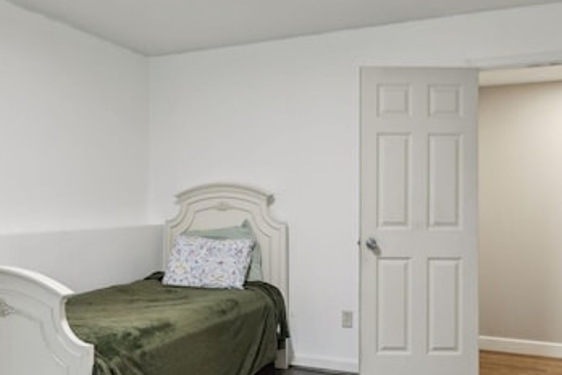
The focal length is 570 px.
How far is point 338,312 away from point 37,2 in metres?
2.72

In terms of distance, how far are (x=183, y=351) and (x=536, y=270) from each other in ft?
10.3

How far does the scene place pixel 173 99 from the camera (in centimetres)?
448

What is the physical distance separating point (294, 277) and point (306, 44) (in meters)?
1.64

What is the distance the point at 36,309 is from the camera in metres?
2.22

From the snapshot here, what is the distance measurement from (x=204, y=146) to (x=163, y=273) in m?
1.02

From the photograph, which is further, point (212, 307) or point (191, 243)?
point (191, 243)

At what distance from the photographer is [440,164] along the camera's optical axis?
138 inches

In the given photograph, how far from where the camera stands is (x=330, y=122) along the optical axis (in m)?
3.95

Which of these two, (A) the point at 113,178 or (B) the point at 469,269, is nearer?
(B) the point at 469,269

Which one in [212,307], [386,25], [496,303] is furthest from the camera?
[496,303]

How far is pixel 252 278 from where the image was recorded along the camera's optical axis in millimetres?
3903

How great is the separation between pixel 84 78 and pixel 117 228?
3.48 feet

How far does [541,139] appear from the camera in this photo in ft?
15.0

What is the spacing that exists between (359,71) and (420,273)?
4.40 ft

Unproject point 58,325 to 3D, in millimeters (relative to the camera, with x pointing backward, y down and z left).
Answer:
(-2161, 540, 868)

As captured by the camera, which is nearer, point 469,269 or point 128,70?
point 469,269

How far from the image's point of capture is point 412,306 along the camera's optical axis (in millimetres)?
3476

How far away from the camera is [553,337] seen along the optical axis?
4.45 meters

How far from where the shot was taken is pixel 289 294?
157 inches

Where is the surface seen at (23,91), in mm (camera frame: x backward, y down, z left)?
(-3369, -576, 1550)

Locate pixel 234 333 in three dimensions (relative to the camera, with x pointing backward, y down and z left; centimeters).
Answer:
(-320, 84, 27)

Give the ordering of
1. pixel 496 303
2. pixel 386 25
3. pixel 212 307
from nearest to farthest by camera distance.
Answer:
pixel 212 307, pixel 386 25, pixel 496 303
